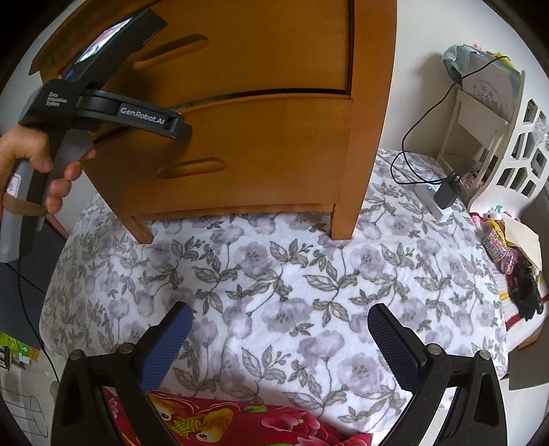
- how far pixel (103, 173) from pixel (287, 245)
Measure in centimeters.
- Approximately 35.3 cm.
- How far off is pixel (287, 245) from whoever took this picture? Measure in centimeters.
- Estimated at 39.1 cm.
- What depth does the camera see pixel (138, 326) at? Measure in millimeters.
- Somewhere near 313 mm.
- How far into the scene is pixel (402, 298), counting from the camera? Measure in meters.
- Looks like 0.312 m.
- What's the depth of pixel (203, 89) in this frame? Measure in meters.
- Depth: 0.179 m.
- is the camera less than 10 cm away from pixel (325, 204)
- no
